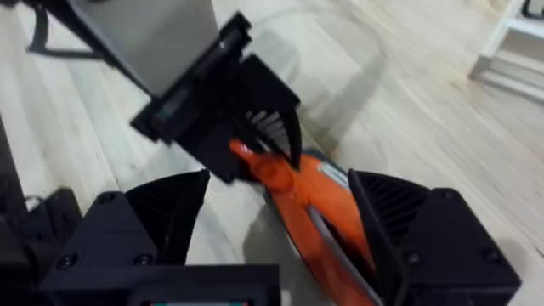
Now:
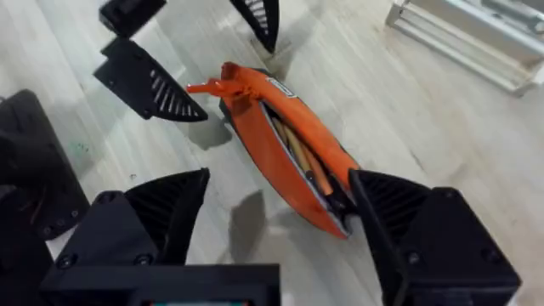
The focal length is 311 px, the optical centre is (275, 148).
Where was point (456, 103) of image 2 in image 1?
out of view
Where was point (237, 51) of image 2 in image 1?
hidden
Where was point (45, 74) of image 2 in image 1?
[83, 168]
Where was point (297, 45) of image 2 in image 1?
[354, 112]
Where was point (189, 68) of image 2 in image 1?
hidden
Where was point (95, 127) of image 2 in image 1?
hidden
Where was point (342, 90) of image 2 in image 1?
[418, 166]
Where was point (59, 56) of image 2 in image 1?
[96, 148]
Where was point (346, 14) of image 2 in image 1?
[411, 70]
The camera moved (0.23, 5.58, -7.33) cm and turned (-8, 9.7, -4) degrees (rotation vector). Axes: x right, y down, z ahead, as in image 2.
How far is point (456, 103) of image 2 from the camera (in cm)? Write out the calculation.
Same point in image 1: out of view, so can't triangulate
Estimated depth ≈ 38.4 cm
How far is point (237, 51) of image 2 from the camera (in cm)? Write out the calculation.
Same point in image 1: hidden, so can't triangulate
Estimated depth ≈ 41.8 cm
